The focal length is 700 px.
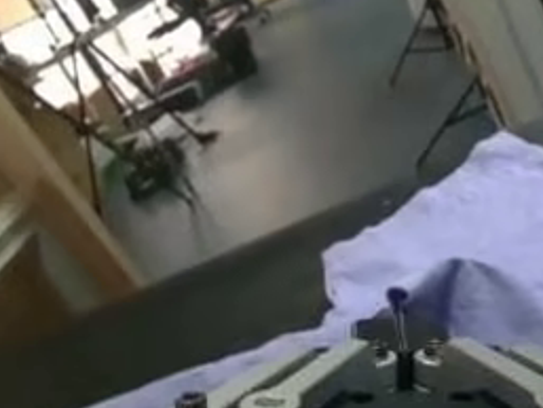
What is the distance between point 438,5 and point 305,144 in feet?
2.924

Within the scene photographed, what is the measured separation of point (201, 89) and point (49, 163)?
4197 mm

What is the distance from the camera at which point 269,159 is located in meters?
3.375

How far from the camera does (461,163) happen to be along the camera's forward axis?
0.451 m

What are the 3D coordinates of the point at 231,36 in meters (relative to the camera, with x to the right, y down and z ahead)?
(-0.286, -1.244, 5.189)

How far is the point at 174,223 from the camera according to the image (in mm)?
3298

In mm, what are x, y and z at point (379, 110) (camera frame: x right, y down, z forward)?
(493, -422, 3104)

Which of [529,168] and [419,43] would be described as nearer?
[529,168]

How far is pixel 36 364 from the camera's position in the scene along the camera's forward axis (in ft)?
1.768

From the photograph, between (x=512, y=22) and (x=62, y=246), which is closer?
(x=512, y=22)

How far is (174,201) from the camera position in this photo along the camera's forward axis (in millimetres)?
3533

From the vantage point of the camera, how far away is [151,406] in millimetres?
392

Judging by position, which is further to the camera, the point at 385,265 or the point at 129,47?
the point at 129,47

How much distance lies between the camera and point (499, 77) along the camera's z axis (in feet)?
3.634

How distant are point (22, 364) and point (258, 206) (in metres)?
2.405

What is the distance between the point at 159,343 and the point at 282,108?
3.531 m

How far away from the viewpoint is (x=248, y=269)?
0.488 m

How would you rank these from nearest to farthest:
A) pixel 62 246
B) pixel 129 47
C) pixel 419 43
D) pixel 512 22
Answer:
pixel 512 22 → pixel 62 246 → pixel 419 43 → pixel 129 47

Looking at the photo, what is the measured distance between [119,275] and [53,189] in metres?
0.170

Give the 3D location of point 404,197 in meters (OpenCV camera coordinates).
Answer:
(0.089, -0.004, 0.458)

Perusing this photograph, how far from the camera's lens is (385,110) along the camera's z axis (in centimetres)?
305.5

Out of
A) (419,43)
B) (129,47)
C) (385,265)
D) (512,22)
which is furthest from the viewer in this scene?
(129,47)

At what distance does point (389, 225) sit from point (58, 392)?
0.806 ft
